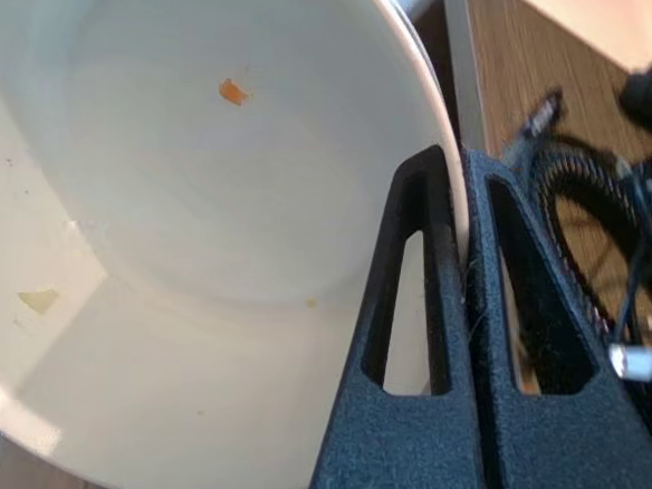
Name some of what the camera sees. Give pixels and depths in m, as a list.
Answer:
- dish [126,149]: 0.188 m

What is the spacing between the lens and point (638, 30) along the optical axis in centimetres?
53.6

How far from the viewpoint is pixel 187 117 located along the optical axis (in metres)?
0.179

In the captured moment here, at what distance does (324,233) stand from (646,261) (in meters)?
0.263

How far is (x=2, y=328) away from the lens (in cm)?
18.1

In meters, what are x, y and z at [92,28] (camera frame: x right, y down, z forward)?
(-0.054, -0.051, 0.170)

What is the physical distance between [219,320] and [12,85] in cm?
7.8

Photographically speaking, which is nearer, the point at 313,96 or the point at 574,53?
the point at 313,96

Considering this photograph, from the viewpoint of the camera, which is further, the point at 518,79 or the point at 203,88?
the point at 518,79

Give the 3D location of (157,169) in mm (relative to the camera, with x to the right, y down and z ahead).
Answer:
(-43, -20, 189)

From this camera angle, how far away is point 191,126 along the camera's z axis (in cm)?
18.0

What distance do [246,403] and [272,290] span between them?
0.030 metres

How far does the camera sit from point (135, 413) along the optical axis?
0.607 ft

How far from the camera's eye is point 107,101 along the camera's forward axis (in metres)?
0.182

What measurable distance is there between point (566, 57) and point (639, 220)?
12.2 cm

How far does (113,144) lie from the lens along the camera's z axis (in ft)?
0.616

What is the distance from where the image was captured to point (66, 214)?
7.66 inches

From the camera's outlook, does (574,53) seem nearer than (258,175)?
No
